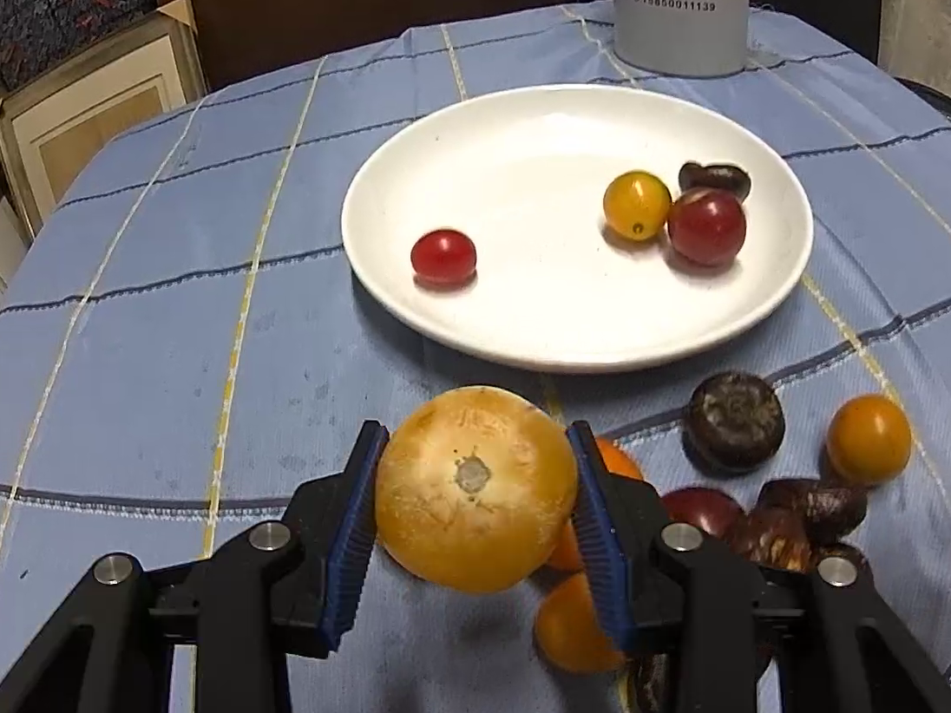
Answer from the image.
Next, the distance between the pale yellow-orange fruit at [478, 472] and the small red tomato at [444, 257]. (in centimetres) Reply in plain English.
It comes to 16.8 centimeters.
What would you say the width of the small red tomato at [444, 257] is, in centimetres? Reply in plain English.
About 3.2 centimeters.
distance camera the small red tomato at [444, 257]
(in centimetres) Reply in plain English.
The depth is 25.3 centimeters.
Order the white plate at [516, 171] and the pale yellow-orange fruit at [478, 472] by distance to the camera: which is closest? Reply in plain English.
Closer: the pale yellow-orange fruit
